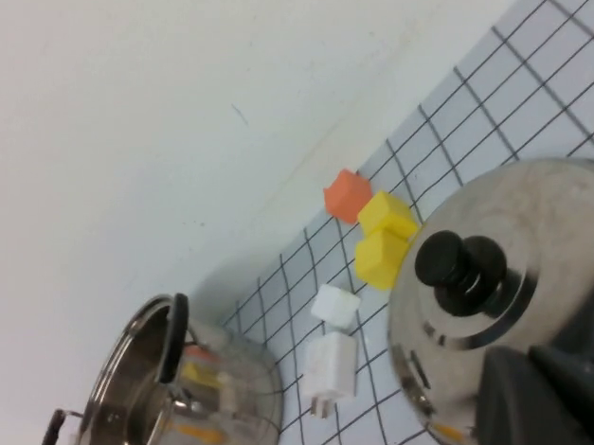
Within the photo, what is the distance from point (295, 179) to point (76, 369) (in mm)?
444

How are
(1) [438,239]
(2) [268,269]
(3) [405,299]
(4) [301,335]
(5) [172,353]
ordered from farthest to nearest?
(2) [268,269], (4) [301,335], (5) [172,353], (3) [405,299], (1) [438,239]

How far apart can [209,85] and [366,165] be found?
19.7cm

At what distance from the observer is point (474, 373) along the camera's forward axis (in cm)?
35.5

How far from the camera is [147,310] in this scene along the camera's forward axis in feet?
2.185

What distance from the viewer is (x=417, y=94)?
0.617 m

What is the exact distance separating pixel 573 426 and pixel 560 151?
0.406 metres

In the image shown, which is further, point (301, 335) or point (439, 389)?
point (301, 335)

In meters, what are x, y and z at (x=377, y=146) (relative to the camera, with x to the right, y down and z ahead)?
(0.091, -0.086, 0.652)

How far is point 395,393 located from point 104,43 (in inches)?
15.95

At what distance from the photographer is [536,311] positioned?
33.8 cm

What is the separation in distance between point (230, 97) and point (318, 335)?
0.852 ft

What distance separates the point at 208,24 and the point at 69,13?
12.2 centimetres

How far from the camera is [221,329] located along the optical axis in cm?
59.9

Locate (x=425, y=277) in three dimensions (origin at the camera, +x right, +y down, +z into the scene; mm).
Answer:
(83, 36, 370)

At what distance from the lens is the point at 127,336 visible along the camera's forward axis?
67.6cm

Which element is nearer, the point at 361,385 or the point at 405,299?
the point at 405,299

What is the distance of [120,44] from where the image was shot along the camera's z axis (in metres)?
0.539

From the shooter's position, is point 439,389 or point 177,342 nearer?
point 439,389

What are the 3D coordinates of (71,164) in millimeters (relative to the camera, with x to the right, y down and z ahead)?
(-238, -62, 612)

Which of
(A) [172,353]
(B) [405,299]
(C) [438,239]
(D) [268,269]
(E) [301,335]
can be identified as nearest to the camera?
(C) [438,239]

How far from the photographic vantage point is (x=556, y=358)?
0.108 metres

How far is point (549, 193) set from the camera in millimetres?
377
